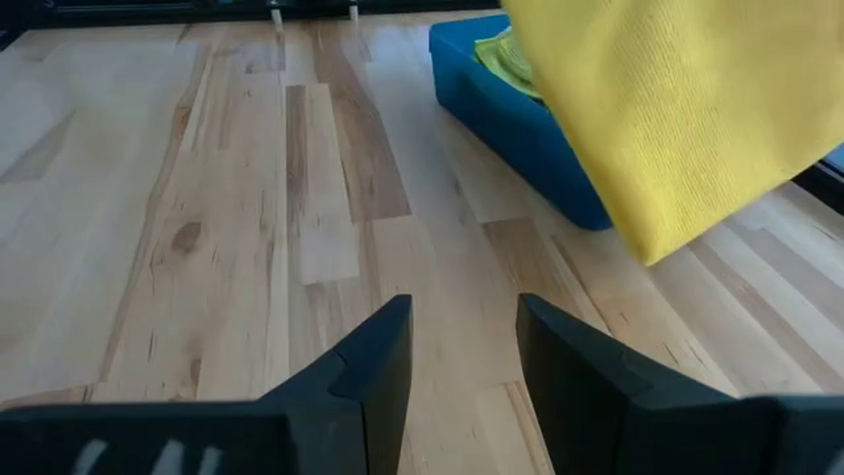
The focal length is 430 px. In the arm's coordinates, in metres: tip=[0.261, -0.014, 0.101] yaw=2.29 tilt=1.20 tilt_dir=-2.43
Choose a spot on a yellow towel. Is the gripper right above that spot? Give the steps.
Yellow towel: pixel (673, 119)
Spot straight below the gripper: below the picture
Gap right in the picture: about 0.101 m
Gap up in the picture: about 0.117 m
Picture right, in the arm's axes = (cos(yaw), sin(yaw)) = (cos(2.29), sin(2.29)) = (-0.659, 0.752)
Picture up, in the arm's axes = (-sin(yaw), cos(yaw)) = (-0.752, -0.659)
Move = gap right * picture right + gap up * picture up = 0.101 * (-0.659, 0.752) + 0.117 * (-0.752, -0.659) = (-0.155, -0.001) m
Target = tip + move = (0.261, -0.014) + (-0.155, -0.001) = (0.106, -0.015) m
Distance to move = sqrt((-0.155)^2 + (-0.001)^2) = 0.155 m
Lined up (within 0.02 m)? 0.155 >= 0.02, so no
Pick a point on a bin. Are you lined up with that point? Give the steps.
Bin: pixel (528, 133)
Spot straight below the gripper: below the picture
Gap right in the picture: about 0.060 m
Gap up in the picture: about 0.216 m
Picture right, in the arm's axes = (cos(yaw), sin(yaw)) = (cos(2.29), sin(2.29)) = (-0.659, 0.752)
Picture up, in the arm's axes = (-sin(yaw), cos(yaw)) = (-0.752, -0.659)
Move = gap right * picture right + gap up * picture up = 0.060 * (-0.659, 0.752) + 0.216 * (-0.752, -0.659) = (-0.202, -0.097) m
Target = tip + move = (0.261, -0.014) + (-0.202, -0.097) = (0.059, -0.111) m
Distance to move = sqrt((-0.202)^2 + (-0.097)^2) = 0.224 m
Lined up (within 0.02 m)? 0.224 >= 0.02, so no
